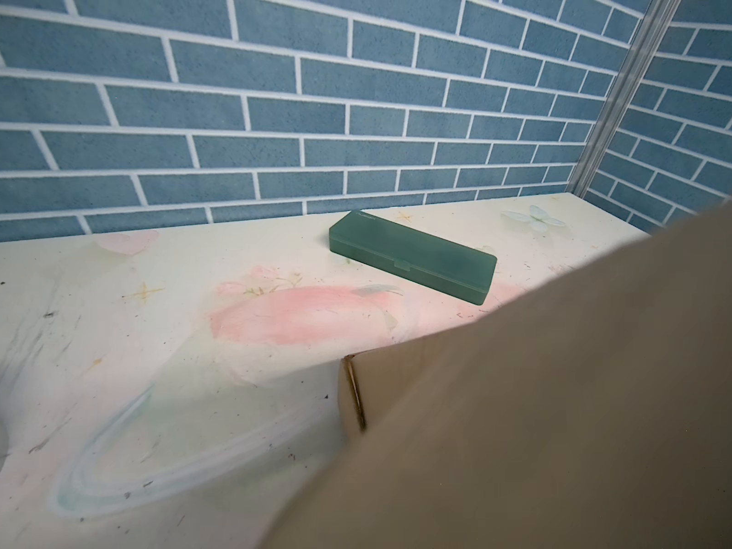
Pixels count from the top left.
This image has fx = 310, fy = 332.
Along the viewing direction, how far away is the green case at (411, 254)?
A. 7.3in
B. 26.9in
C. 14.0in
C
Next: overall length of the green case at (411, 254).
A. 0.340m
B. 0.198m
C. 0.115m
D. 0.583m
B
